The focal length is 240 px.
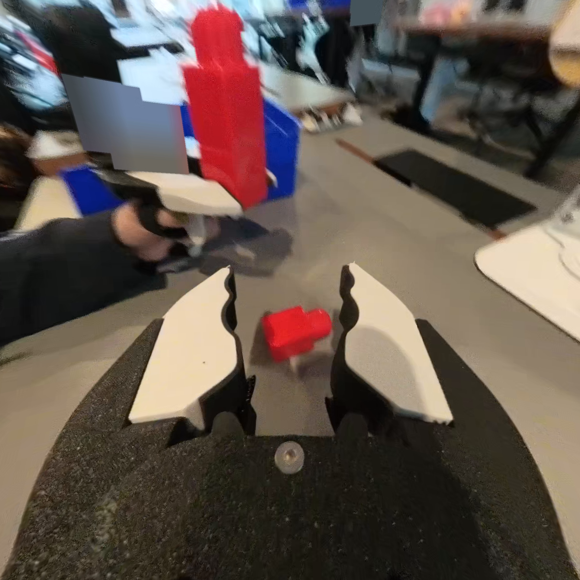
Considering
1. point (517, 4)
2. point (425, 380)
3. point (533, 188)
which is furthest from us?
point (517, 4)

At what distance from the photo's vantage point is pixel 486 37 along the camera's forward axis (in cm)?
126.8

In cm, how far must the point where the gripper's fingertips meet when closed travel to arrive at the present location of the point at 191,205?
8.1

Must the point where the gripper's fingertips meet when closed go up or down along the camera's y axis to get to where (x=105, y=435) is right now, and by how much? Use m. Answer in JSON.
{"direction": "down", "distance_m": 0.045}

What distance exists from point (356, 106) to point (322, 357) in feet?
2.213

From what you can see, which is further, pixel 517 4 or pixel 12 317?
pixel 517 4

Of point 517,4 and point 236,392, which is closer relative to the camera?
point 236,392

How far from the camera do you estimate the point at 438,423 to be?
0.058m

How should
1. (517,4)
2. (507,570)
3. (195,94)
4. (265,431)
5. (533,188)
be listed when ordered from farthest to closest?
(517,4) → (533,188) → (265,431) → (195,94) → (507,570)

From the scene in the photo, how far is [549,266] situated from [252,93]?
34.4cm

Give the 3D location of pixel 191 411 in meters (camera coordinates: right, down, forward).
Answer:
(-0.025, 0.030, 0.060)

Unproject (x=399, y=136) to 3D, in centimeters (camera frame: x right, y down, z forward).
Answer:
(24.2, -33.9, 53.7)

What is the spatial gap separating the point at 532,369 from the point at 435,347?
20.5cm

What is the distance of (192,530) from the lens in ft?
0.130

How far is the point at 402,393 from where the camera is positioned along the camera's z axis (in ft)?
0.210

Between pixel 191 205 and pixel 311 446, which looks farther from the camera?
pixel 191 205

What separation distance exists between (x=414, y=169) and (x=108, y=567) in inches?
21.05

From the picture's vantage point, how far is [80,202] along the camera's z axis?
27.9 centimetres

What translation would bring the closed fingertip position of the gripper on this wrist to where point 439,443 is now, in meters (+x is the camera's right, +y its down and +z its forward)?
(0.033, 0.045, -0.088)

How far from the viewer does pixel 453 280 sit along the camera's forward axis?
10.52 inches

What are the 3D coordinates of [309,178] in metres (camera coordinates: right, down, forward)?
(0.034, -0.197, 0.431)

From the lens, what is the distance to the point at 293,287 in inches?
10.66

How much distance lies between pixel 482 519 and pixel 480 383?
1.37 inches

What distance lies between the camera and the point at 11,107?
3.106ft

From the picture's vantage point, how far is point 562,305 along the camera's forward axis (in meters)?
0.235

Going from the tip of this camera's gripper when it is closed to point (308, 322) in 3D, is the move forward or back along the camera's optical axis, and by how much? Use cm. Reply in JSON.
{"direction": "forward", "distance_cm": 6.4}

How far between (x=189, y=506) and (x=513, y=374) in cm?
25.8
